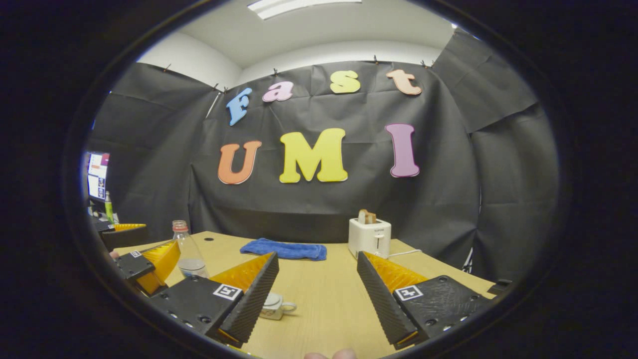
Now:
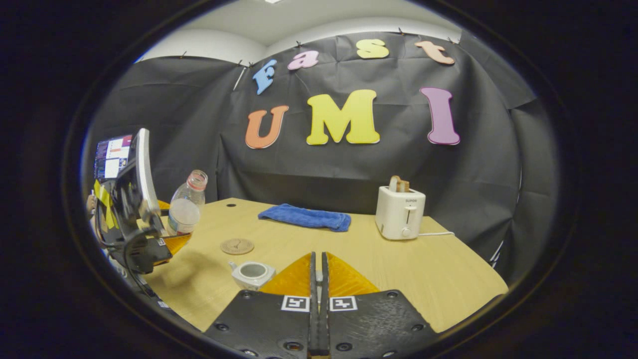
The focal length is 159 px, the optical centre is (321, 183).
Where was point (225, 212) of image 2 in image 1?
[205, 246]
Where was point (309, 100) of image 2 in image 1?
[282, 138]
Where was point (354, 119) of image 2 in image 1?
[324, 159]
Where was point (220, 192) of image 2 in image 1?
[193, 224]
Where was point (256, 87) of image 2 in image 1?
[229, 117]
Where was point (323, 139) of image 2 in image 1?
[295, 177]
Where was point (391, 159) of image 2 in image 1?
[358, 194]
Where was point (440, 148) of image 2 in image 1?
[402, 179]
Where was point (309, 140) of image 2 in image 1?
[282, 179]
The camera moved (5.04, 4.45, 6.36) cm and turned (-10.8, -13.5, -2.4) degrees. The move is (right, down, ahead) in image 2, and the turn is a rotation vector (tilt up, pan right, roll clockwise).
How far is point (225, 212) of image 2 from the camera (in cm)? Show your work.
Same point in image 1: (205, 246)
Lens distortion: too large to triangulate
Depth: about 64.1 cm
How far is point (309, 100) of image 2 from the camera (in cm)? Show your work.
Same point in image 1: (282, 138)
Lens distortion: too large to triangulate
Depth: about 75.3 cm
